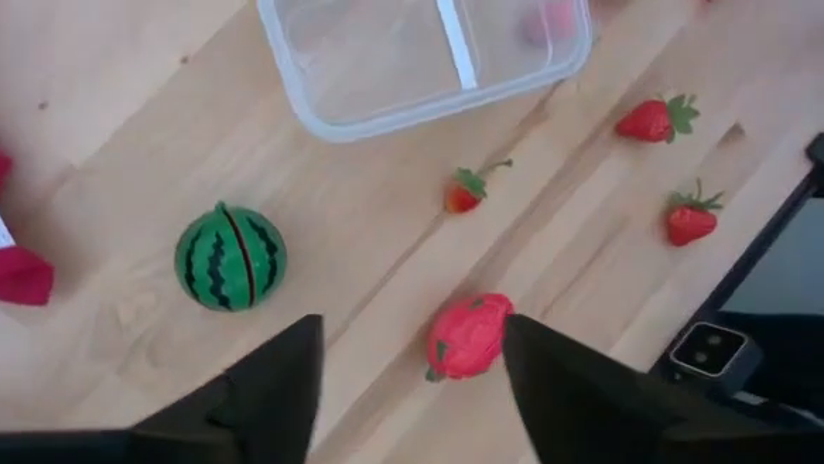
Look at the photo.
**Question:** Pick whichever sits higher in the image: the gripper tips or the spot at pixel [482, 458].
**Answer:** the gripper tips

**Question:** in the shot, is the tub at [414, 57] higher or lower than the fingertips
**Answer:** higher

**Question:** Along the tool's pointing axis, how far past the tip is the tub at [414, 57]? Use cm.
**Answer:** about 24.9 cm

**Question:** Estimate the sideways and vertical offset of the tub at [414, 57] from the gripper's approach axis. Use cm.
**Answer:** right: 1.6 cm, up: 7.9 cm

